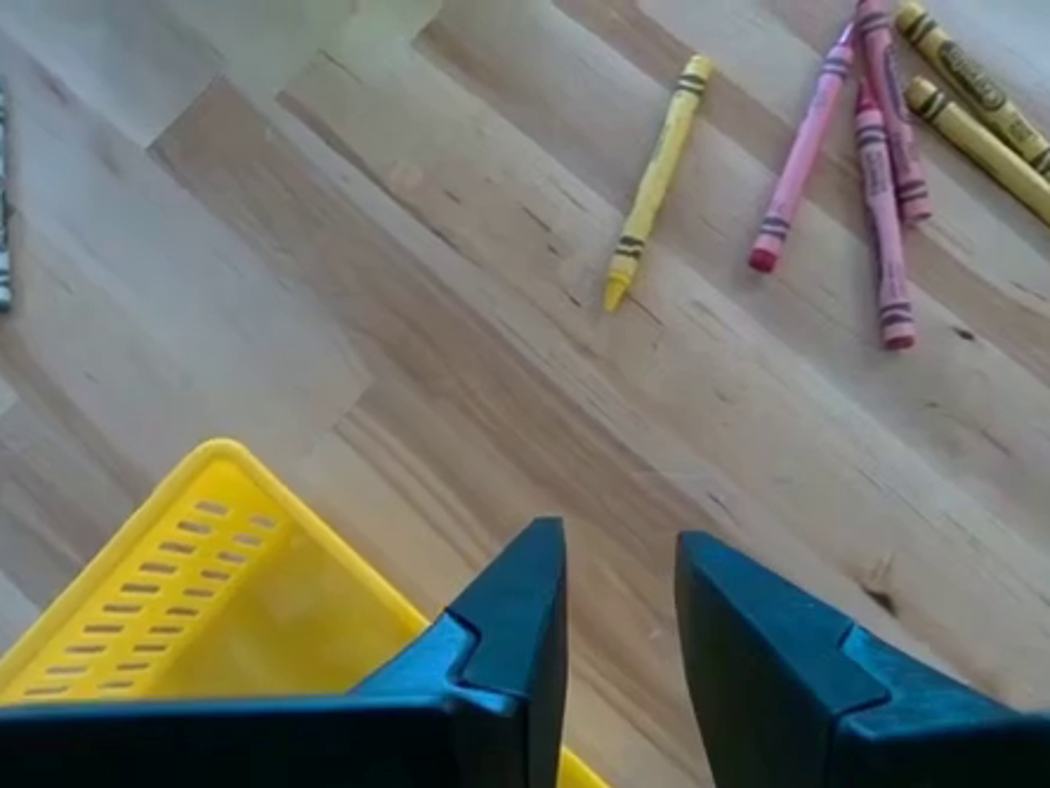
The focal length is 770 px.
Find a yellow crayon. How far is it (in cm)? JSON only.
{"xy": [697, 71], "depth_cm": 25.9}
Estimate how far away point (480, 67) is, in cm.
26.6
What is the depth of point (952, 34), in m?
0.262
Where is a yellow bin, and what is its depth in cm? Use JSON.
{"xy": [225, 602], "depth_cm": 24.0}
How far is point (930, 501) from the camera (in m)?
0.239
